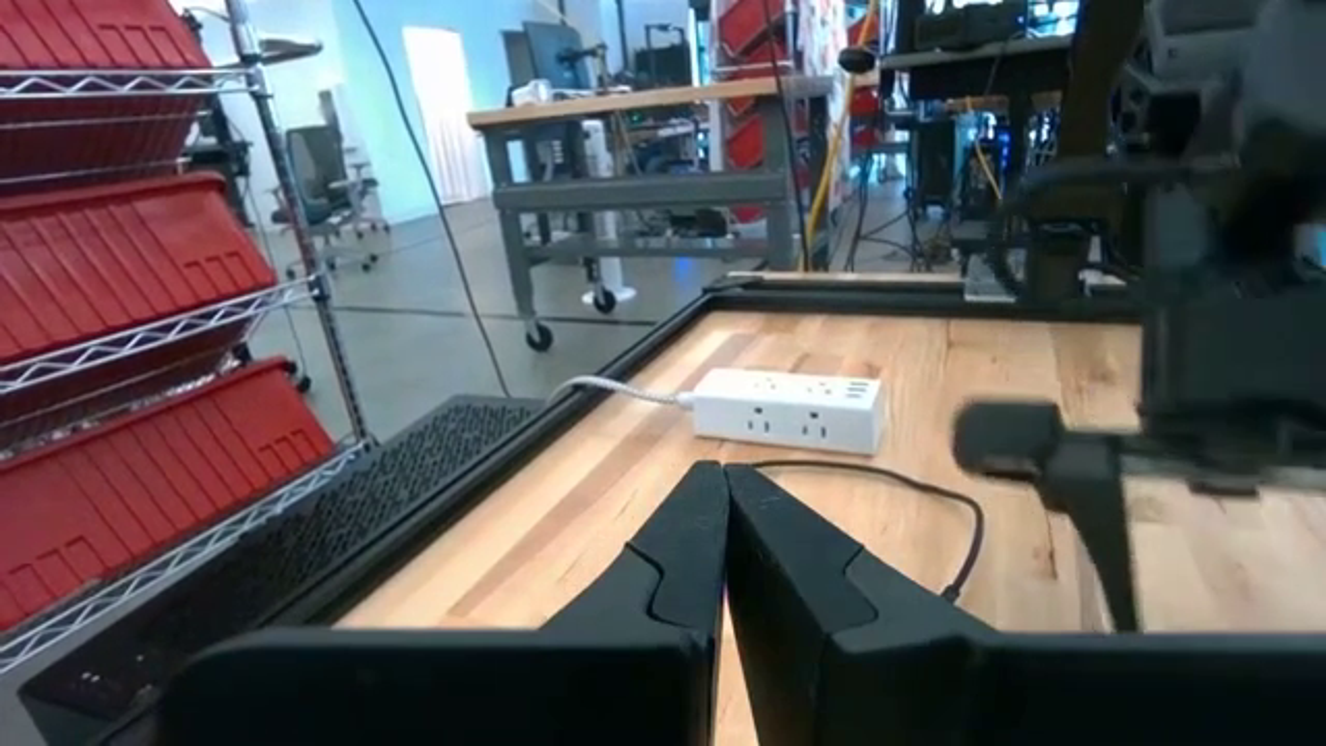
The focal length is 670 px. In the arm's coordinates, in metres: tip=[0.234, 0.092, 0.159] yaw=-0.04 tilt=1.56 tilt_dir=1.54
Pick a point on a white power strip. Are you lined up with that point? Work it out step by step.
White power strip: at (788, 405)
Where the gripper would land if it went straight down: below the picture
Gap right in the picture ≈ 0.056 m
Gap up in the picture ≈ 0.334 m
Picture right, in the arm's axes = (cos(yaw), sin(yaw)) = (cos(-0.04), sin(-0.04)) = (0.999, -0.040)
Picture up, in the arm's axes = (-sin(yaw), cos(yaw)) = (0.040, 0.999)
Move = gap right · picture right + gap up · picture up = 0.056 · (0.999, -0.040) + 0.334 · (0.040, 0.999) = (0.069, 0.331) m
Goal = tip + move = (0.234, 0.092) + (0.069, 0.331) = (0.303, 0.423) m
Distance to move = √(0.069² + 0.331²) = 0.338 m
Lined up (within 0.02 m)? 0.338 ≥ 0.02, so no
